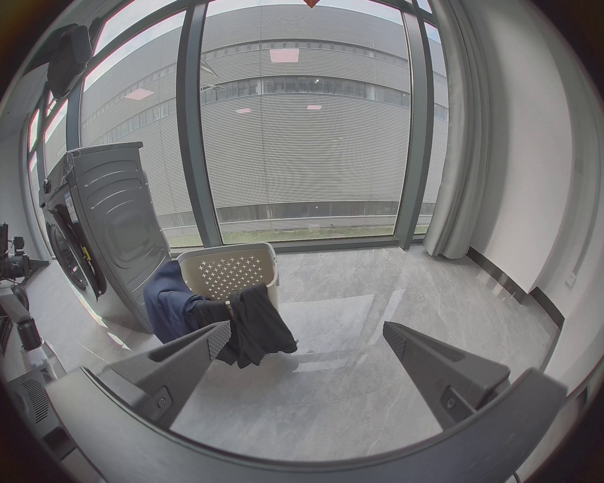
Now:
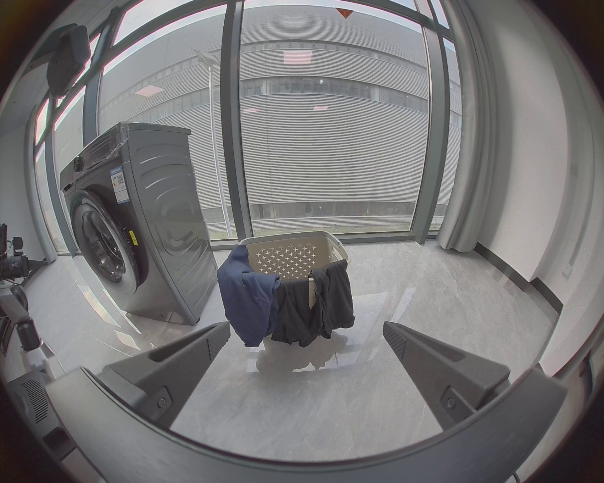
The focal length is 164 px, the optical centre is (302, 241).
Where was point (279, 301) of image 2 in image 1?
[197, 322]
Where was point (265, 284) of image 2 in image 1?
[176, 306]
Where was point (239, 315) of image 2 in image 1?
[163, 332]
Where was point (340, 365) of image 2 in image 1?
[278, 391]
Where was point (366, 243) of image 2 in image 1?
[342, 249]
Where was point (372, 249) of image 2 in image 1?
[347, 257]
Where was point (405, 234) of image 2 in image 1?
[388, 238]
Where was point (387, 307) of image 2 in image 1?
[348, 327]
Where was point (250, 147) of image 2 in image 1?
[213, 152]
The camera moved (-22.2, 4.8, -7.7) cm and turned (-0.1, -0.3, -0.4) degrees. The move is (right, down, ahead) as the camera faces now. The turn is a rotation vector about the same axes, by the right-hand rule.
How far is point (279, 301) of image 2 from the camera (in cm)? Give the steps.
Match in image 1: (197, 322)
Lens distortion: too large to triangulate
Depth ≈ 45.3 cm
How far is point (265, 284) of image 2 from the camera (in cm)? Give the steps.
Match in image 1: (176, 306)
Lens distortion: too large to triangulate
Depth ≈ 41.6 cm
